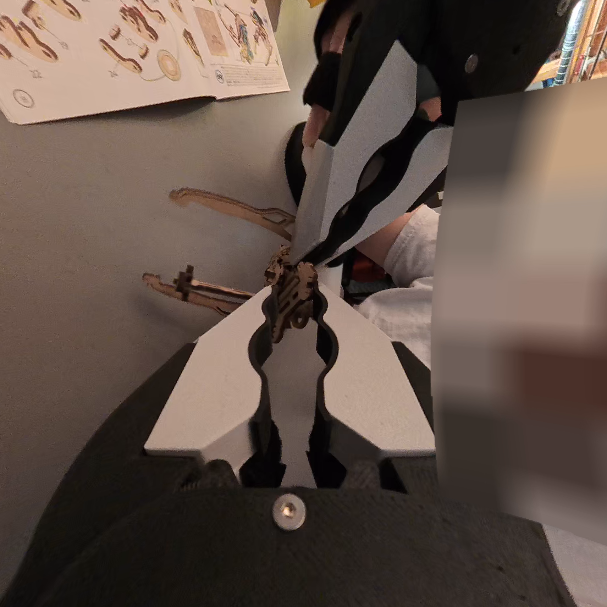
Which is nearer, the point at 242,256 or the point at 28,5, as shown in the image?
the point at 28,5

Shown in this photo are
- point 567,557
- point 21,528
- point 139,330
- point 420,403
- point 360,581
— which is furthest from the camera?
point 567,557

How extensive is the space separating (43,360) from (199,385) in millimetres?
94

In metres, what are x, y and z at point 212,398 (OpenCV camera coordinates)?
(-0.024, 0.025, 0.074)

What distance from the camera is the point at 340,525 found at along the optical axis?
4.7 centimetres

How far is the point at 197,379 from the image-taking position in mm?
80

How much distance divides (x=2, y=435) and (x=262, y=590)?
131 millimetres

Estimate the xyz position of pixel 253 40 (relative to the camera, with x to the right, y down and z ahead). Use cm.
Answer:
(-4.8, -25.2, 28.4)

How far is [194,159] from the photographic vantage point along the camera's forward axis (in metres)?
0.206

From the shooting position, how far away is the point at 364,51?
0.108 meters

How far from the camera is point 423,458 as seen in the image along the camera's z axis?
2.43 inches

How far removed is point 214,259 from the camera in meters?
0.218

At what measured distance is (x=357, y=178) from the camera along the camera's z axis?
137 millimetres

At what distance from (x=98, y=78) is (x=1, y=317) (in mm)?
126

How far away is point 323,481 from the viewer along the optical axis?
1.164 feet

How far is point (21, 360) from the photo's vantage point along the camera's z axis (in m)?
0.114

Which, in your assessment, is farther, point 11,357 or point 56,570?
point 11,357

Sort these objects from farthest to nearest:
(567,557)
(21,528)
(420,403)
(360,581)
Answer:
(567,557) > (21,528) > (420,403) > (360,581)

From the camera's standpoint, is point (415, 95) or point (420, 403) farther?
point (415, 95)

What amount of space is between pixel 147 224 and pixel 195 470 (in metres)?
0.153

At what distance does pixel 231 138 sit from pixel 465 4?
7.30 inches

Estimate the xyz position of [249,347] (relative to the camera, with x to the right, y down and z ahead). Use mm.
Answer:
(-17, 15, 92)

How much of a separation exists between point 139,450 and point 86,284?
112 mm
